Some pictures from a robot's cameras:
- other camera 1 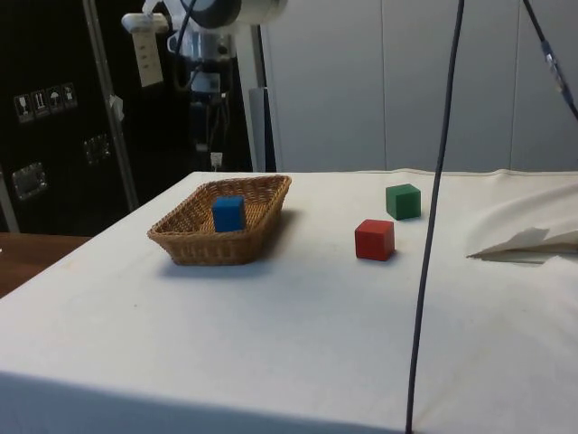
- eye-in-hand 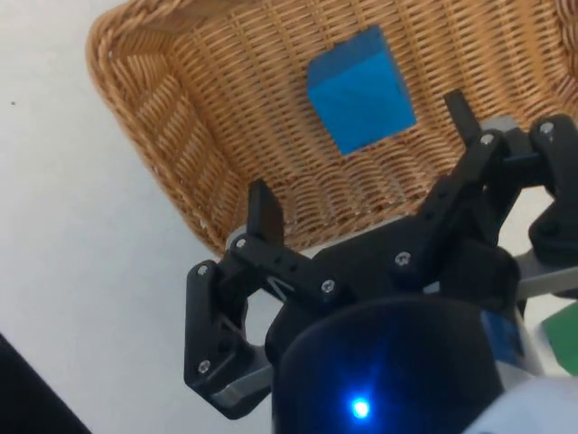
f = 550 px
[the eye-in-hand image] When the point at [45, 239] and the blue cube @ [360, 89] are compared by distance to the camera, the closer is the blue cube @ [360, 89].
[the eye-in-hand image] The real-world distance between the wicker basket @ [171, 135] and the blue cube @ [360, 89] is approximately 13.2 cm.
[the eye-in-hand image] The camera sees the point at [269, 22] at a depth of 35.6 cm.
